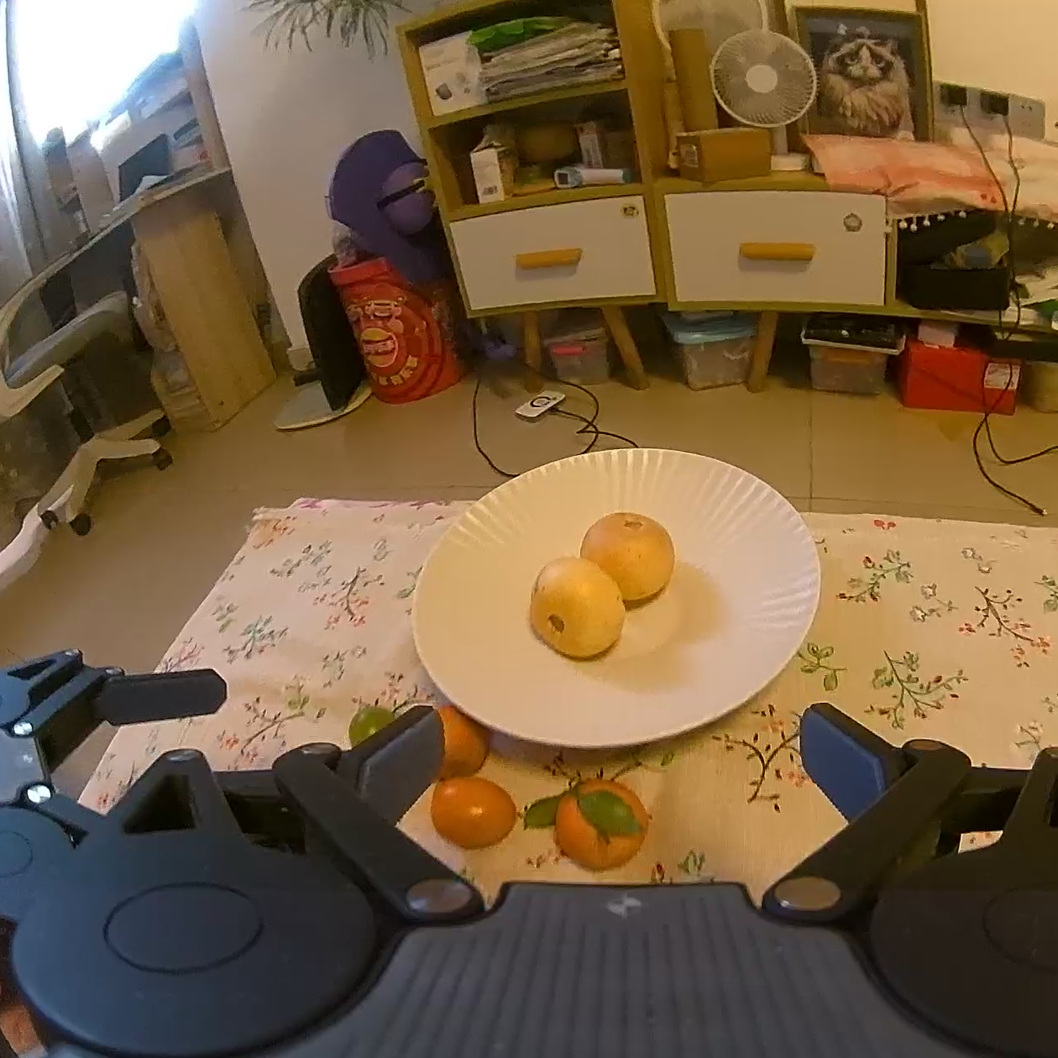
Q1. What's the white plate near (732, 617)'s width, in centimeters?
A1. 20.8 centimeters

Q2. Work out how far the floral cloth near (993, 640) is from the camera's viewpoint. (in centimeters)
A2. 29.1 centimeters

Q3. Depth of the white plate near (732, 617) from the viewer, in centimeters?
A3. 31.6 centimeters

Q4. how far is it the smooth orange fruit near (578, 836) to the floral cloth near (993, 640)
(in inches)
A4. 9.2 inches

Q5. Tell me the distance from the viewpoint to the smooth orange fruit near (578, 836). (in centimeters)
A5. 23.8 centimeters

